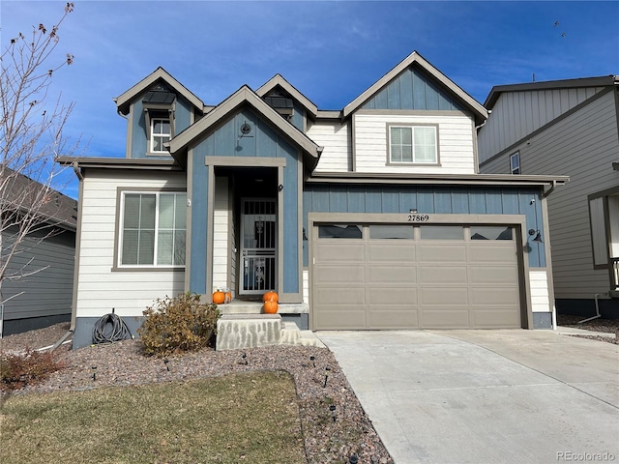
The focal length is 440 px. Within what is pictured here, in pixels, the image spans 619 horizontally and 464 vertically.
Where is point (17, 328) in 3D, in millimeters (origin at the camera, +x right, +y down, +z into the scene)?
(-7789, 2571, 11797)

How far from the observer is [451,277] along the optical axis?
10141mm

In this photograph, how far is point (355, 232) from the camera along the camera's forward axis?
10102 millimetres

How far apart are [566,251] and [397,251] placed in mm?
7767

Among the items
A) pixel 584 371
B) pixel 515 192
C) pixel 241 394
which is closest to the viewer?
pixel 241 394

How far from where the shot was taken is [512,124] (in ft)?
57.0

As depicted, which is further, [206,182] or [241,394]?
[206,182]

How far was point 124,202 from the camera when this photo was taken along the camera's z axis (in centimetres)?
949

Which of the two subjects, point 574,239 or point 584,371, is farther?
point 574,239

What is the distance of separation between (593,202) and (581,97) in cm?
336

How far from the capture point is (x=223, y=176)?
9.90 metres

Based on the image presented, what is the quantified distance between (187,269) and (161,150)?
15.2 feet

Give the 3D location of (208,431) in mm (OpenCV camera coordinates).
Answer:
(-949, 1876, 4148)

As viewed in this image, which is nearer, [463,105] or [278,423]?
[278,423]

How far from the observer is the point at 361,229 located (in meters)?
10.1

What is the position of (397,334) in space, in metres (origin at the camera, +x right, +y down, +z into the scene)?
(1.81, 2.10, 9.02)

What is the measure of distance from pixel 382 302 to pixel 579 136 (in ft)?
29.9

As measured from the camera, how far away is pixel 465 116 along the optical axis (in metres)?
12.4

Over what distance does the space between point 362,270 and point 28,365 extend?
6.50m

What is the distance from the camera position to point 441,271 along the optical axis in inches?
400

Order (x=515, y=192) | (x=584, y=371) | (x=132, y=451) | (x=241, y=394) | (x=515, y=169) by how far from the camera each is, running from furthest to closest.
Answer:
(x=515, y=169), (x=515, y=192), (x=584, y=371), (x=241, y=394), (x=132, y=451)

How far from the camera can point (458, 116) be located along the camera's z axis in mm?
12414

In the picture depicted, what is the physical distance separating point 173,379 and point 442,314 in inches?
256
